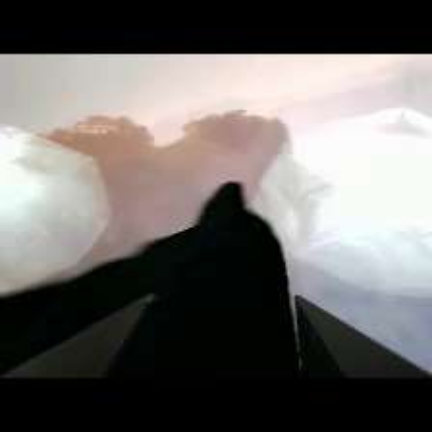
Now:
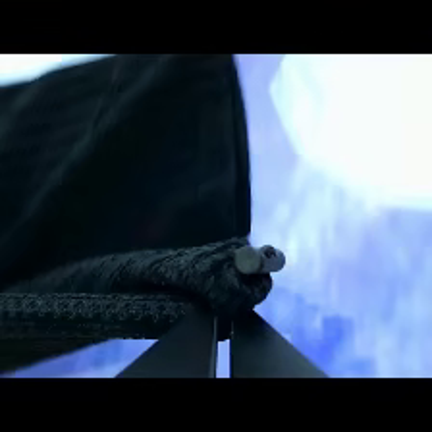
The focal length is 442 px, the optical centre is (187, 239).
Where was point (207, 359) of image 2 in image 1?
on the gripper
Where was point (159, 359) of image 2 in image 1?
on the gripper
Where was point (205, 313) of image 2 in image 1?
on the gripper
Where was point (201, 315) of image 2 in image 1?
on the gripper
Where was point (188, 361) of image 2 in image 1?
on the gripper
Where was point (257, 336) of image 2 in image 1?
on the gripper
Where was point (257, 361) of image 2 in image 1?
on the gripper
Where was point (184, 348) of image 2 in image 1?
on the gripper
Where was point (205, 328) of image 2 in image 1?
on the gripper
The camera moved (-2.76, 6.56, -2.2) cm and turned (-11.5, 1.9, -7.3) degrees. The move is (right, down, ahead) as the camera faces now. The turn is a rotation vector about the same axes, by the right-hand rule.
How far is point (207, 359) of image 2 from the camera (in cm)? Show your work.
Same point in image 1: it moves with the camera, so can't triangulate
Estimated depth ≈ 11.2 cm
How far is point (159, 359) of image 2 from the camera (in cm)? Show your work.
Same point in image 1: it moves with the camera, so can't triangulate
Estimated depth ≈ 11.1 cm
